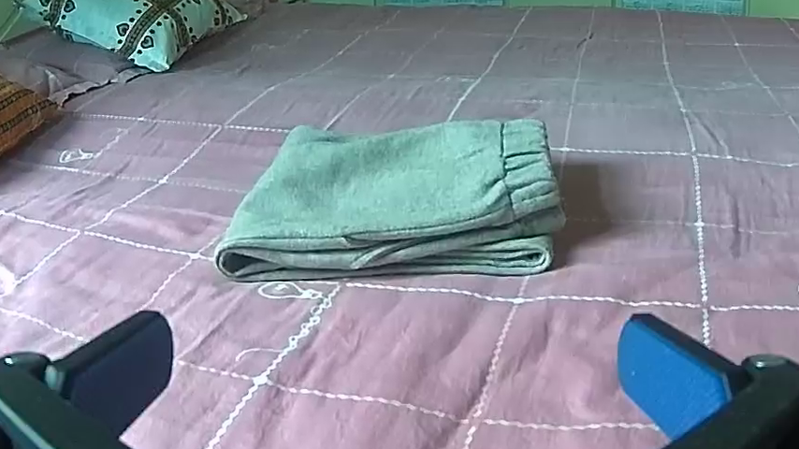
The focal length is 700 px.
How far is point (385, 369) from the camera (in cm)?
45.8
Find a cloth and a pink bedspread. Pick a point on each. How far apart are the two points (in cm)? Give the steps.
Cloth: at (449, 196), depth ≈ 62.9 cm
Pink bedspread: at (781, 188), depth ≈ 65.9 cm
Difference in the image plane ≈ 35.8 cm
Depth difference = 65.9 − 62.9 = 3.0 cm
Distance = √(difference in the image plane² + depth difference²) = √(35.8² + 3.0²) = 35.9 cm
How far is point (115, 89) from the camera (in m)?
1.11
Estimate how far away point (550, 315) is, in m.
0.50
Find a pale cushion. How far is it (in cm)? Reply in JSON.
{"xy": [147, 19], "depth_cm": 123.5}
